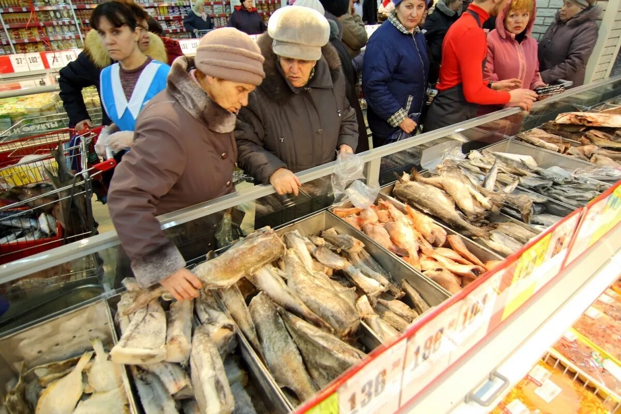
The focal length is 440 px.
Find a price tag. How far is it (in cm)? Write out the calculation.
Location: (428, 353)
Edge pixels: (400, 405), (457, 302)
Size in pixels = sqrt((457 - 400)^2 + (405 - 302)^2) = 118 px
Real size: about 29.0 cm
Depth = focal length * real size / size in pixels = 440 * 29.0 / 118 = 108.1 cm
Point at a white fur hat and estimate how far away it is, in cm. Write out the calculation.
Location: (298, 32)
Edge pixels: (267, 24), (327, 41)
Size in pixels = sqrt((327 - 267)^2 + (41 - 24)^2) = 62 px
Real size: about 24.1 cm
Depth = focal length * real size / size in pixels = 440 * 24.1 / 62 = 171.0 cm
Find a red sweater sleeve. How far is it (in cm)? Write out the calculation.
Location: (476, 70)
Edge pixels: (466, 31), (486, 104)
Size in pixels = sqrt((486 - 466)^2 + (104 - 31)^2) = 76 px
Real size: about 45.5 cm
Depth = focal length * real size / size in pixels = 440 * 45.5 / 76 = 263.4 cm
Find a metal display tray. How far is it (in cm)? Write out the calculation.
Location: (376, 254)
Edge pixels: (307, 217), (441, 301)
Size in pixels = sqrt((441 - 307)^2 + (301 - 217)^2) = 158 px
Real size: about 57.3 cm
Depth = focal length * real size / size in pixels = 440 * 57.3 / 158 = 159.6 cm
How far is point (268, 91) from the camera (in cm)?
190.5
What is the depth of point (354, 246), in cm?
159.1
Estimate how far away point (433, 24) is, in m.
3.639
